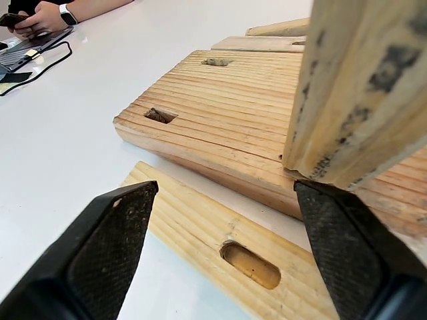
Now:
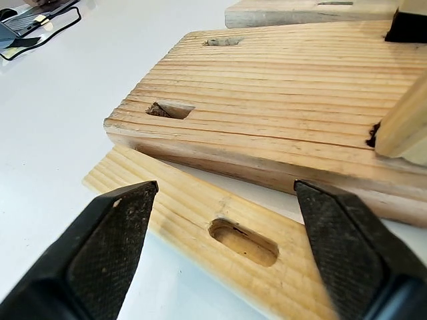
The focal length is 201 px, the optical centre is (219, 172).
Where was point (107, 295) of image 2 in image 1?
on the gripper
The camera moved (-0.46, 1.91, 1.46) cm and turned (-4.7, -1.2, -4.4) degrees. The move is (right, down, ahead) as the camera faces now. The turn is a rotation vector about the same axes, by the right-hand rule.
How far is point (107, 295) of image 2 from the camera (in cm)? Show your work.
In image 1: it moves with the camera, so can't triangulate
Depth ≈ 6.0 cm
